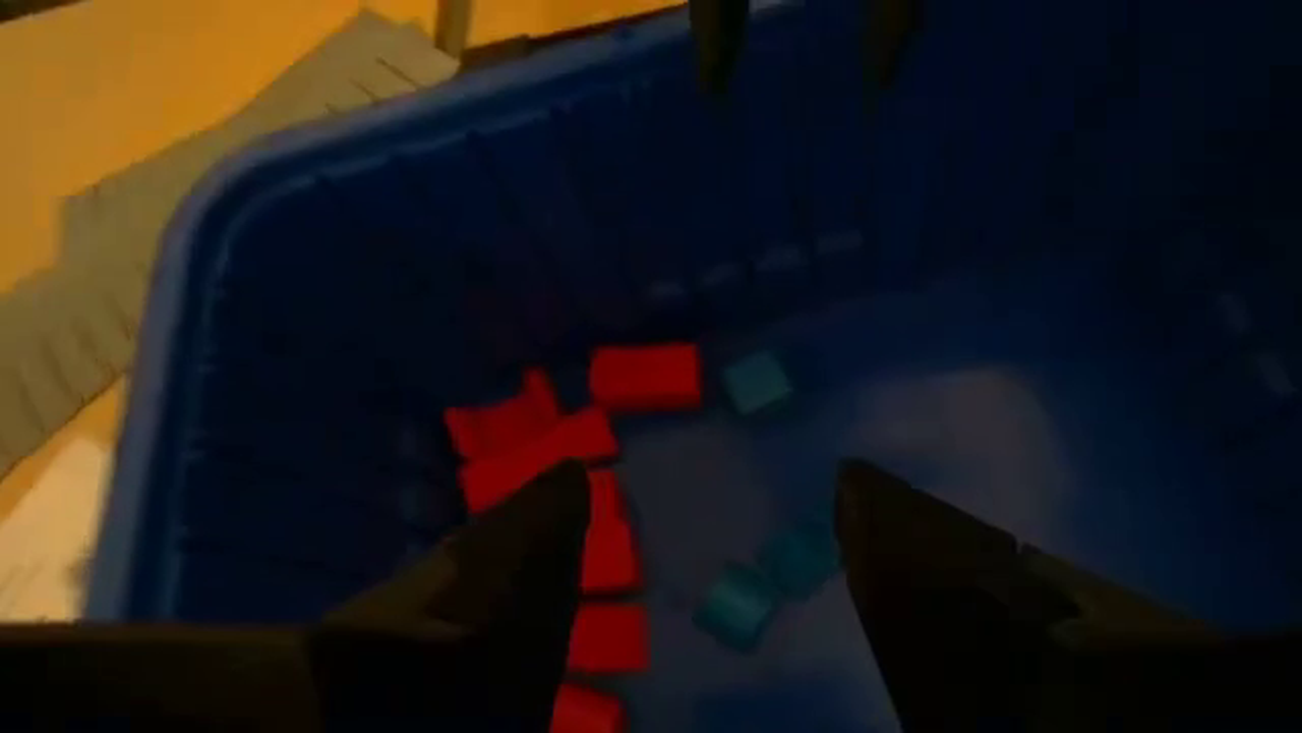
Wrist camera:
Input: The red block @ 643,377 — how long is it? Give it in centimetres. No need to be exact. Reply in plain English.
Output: The maximum extent of the red block @ 643,377 is roughly 6 cm.
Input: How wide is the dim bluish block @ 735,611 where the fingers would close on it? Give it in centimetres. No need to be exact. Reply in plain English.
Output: Edge to edge, the dim bluish block @ 735,611 spans 3 cm.
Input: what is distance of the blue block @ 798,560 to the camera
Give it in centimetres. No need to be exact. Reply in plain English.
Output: The depth of the blue block @ 798,560 is 33 cm.
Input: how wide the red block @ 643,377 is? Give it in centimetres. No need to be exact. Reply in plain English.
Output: Edge to edge, the red block @ 643,377 spans 3 cm.
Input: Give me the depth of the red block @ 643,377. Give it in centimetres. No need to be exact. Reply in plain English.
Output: From the lens, the red block @ 643,377 is about 35 cm away.
